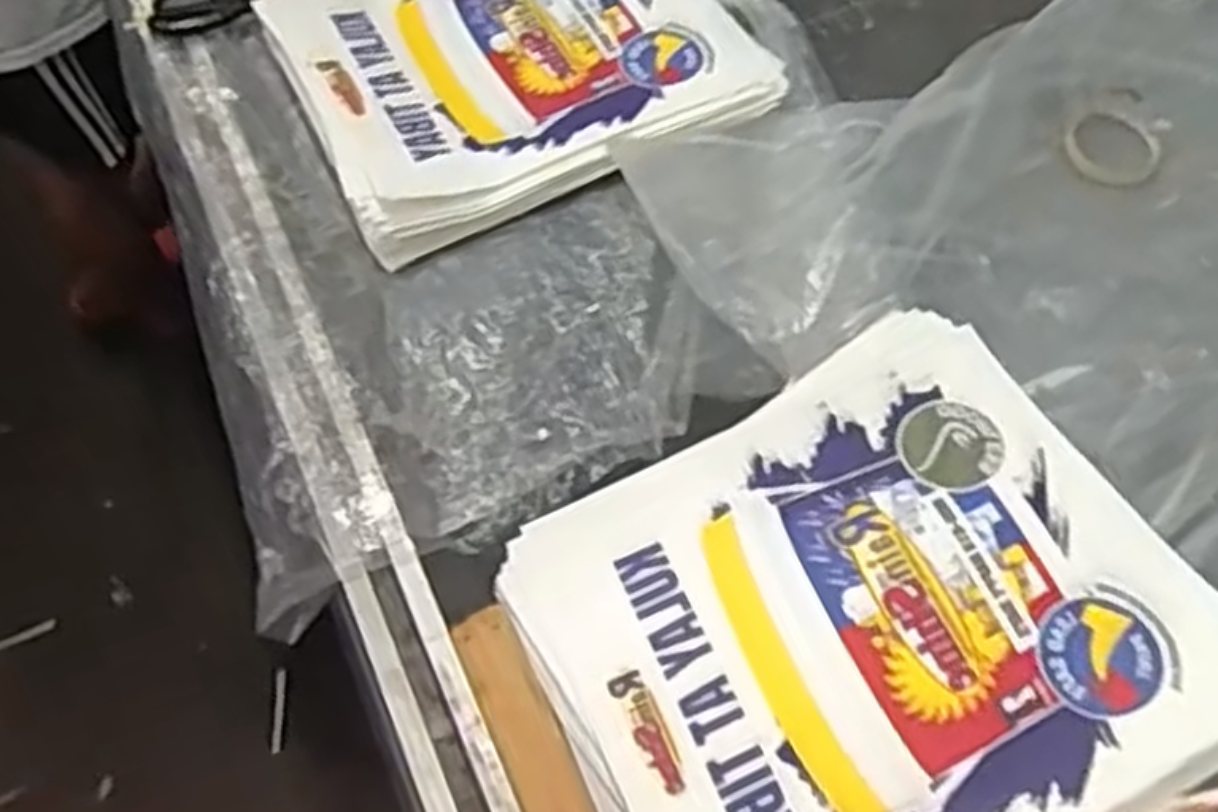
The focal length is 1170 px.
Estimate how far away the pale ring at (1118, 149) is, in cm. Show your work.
Endpoints: (1062, 149), (1163, 150)
Actual size ≈ 9.0 cm
Size in pixels = √((1163 - 1062)² + (150 - 149)²) = 101 px
Distance = focal length × actual size / size in pixels = 1170 × 9.0 / 101 = 104.3 cm
